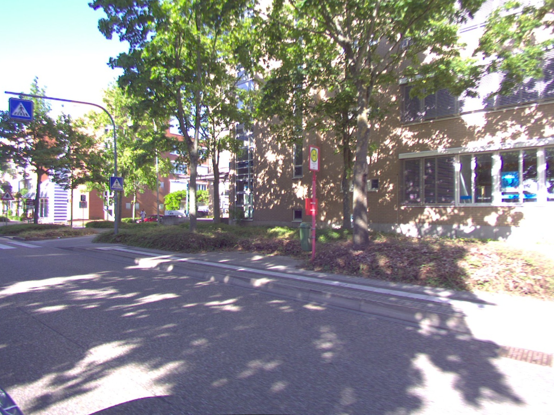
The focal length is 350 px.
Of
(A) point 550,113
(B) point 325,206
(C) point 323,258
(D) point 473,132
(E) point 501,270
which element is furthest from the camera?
(B) point 325,206

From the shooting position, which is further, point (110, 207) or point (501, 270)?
point (110, 207)

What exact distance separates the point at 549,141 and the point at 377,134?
23.0 feet

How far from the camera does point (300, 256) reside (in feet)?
33.4

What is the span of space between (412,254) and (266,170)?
628 inches

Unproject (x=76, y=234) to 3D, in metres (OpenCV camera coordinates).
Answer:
(-11.53, 1.53, 19.16)

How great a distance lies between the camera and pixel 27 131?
2455 cm

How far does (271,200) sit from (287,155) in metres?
3.01

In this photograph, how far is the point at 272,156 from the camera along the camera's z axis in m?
22.3

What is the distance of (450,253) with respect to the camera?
280 inches

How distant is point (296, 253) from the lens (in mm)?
10581

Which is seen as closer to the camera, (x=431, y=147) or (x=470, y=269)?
(x=470, y=269)

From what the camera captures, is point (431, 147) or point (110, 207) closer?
point (431, 147)

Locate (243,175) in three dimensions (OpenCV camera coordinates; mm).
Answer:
(-2516, -2289, 25612)

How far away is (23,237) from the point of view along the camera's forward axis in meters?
17.3

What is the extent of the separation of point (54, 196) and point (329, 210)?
40.4 m

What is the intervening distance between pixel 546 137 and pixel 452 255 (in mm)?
10838

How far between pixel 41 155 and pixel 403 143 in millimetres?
22542

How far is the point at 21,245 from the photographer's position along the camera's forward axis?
1418 centimetres

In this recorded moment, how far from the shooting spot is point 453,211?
53.6 ft

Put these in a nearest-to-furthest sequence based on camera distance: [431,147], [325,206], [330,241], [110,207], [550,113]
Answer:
[330,241]
[550,113]
[431,147]
[325,206]
[110,207]

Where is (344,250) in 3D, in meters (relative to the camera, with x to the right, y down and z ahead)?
(1.58, 1.00, 8.28)

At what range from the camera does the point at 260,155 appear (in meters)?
23.0
